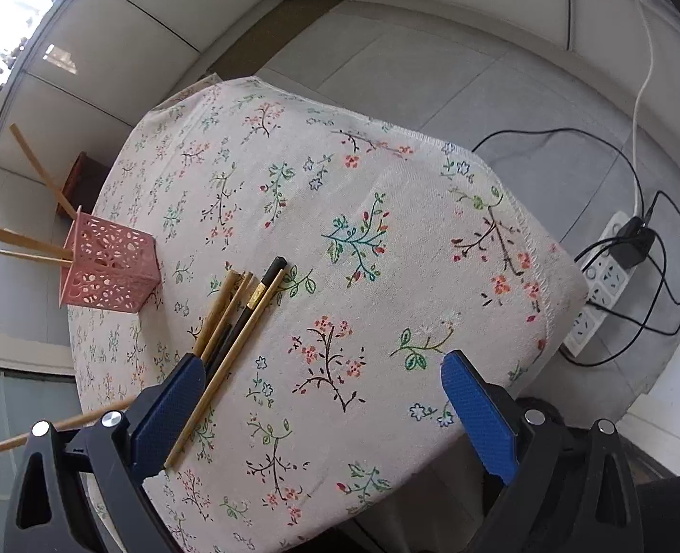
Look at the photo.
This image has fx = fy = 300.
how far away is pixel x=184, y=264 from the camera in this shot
24.5 cm

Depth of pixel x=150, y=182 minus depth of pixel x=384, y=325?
17.3 cm

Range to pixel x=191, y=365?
9.3 cm

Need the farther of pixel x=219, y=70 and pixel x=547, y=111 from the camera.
pixel x=219, y=70

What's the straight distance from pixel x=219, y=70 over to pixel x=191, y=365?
117.2 cm

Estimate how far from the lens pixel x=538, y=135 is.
35.5 cm

